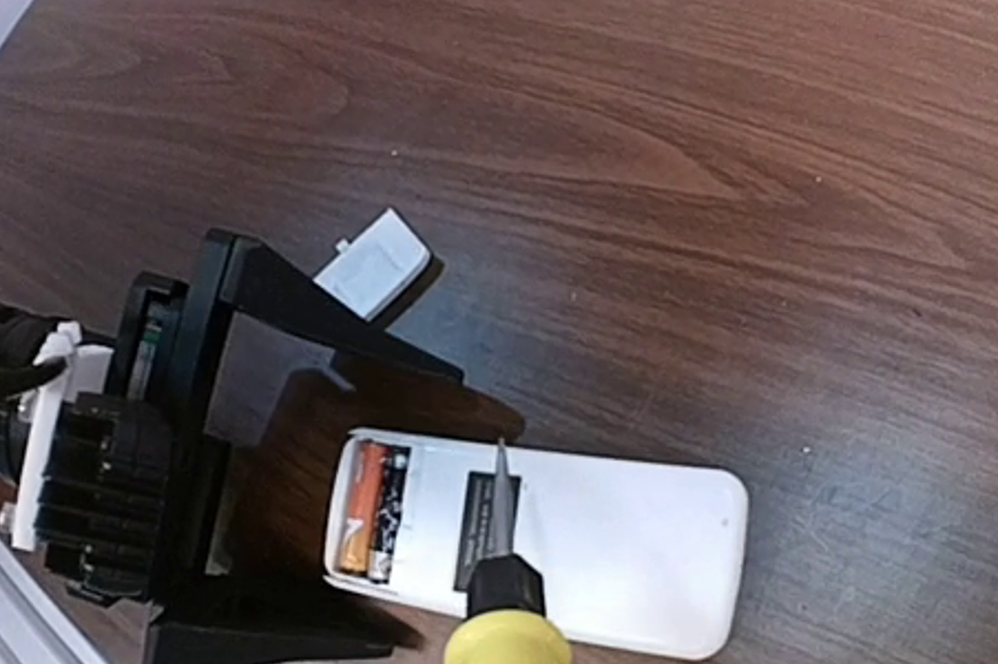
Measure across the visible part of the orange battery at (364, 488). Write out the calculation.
Actual size ≈ 4.4 cm
Endpoints: (352, 574), (372, 442)
Apparent size = √((372 − 352)² + (574 − 442)²) = 134 px
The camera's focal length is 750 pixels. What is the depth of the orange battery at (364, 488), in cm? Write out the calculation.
Distance = focal length × actual size / apparent size = 750 × 4.4 / 134 = 24.6 cm
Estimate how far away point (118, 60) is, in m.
0.416
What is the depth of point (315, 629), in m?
0.221
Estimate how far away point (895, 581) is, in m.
0.190
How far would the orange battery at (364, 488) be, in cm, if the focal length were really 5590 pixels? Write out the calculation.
Distance = focal length × actual size / apparent size = 5590 × 4.4 / 134 = 183.6 cm
